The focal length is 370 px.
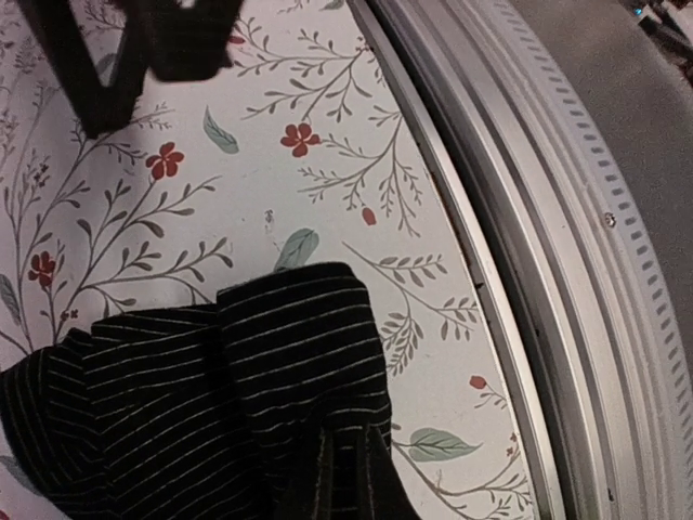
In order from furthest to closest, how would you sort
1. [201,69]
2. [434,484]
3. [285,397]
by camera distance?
[434,484]
[285,397]
[201,69]

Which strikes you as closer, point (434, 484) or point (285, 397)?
point (285, 397)

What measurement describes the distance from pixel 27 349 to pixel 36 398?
1.35 inches

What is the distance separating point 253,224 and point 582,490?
0.224m

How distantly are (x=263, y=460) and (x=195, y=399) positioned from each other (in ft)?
0.109

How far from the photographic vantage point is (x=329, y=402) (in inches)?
3.45

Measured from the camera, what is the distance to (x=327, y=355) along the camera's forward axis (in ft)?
0.306

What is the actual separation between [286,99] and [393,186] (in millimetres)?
69

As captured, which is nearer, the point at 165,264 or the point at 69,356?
the point at 69,356

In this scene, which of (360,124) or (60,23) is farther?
(360,124)

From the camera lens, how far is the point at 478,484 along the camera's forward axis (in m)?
0.133

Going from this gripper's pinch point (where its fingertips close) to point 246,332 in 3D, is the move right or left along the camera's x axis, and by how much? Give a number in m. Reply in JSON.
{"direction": "left", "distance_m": 0.026}

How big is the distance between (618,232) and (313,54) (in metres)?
0.220

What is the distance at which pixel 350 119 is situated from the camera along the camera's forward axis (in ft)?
0.576

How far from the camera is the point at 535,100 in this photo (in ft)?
0.707

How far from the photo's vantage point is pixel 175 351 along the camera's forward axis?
0.364 ft

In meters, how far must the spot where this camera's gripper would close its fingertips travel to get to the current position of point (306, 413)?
0.016

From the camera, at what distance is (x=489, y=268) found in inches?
7.36

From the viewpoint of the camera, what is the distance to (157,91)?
15.9 centimetres

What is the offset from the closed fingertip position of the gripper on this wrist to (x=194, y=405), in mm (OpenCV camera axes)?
(-48, -4, 11)

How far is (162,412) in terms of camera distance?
10.1 centimetres

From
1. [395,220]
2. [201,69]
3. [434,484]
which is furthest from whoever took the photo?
[395,220]

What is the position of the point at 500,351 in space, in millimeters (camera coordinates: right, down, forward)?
(85, 52, 183)

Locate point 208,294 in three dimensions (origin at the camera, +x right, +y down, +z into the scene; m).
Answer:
(-0.052, 0.015, 0.136)

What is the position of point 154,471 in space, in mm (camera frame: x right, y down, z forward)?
(-60, 69, 93)

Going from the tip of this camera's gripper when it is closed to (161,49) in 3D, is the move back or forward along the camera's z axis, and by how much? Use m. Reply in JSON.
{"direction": "back", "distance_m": 0.036}

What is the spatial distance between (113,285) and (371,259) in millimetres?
108
